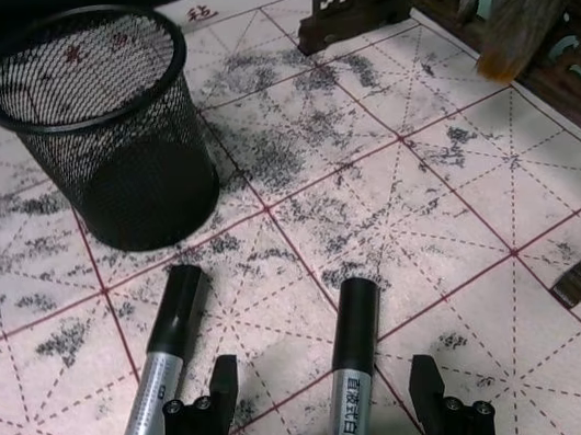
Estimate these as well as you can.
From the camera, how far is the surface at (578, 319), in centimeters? Looks like 20.5 cm.
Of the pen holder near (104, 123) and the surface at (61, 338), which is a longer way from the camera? The surface at (61, 338) is more distant.
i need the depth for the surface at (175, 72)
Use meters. The depth is 0.183 m.
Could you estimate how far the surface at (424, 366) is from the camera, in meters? It's about 0.153 m away.
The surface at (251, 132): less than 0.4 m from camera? yes
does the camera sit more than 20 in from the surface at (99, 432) no
